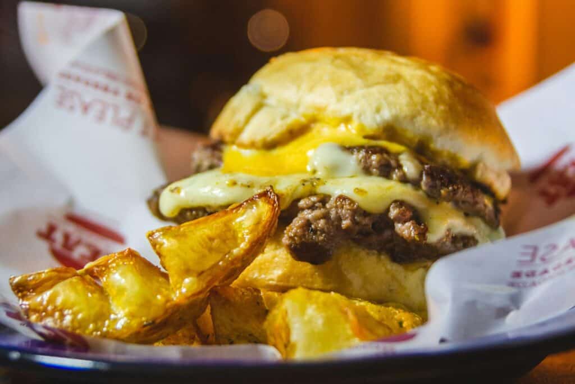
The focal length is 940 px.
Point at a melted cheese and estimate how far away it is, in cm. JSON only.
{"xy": [307, 186], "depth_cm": 30.8}
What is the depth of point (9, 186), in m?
0.413
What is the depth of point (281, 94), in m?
0.343
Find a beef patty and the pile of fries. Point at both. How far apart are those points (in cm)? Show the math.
Beef patty: at (357, 223), depth ≈ 30.4 cm
Pile of fries: at (202, 292), depth ≈ 26.2 cm
Difference in the image plane ≈ 5.0 cm
Depth difference = 30.4 - 26.2 = 4.2 cm
Total distance = √(difference in the image plane² + depth difference²) = √(5.0² + 4.2²) = 6.5 cm
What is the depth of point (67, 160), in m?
0.431
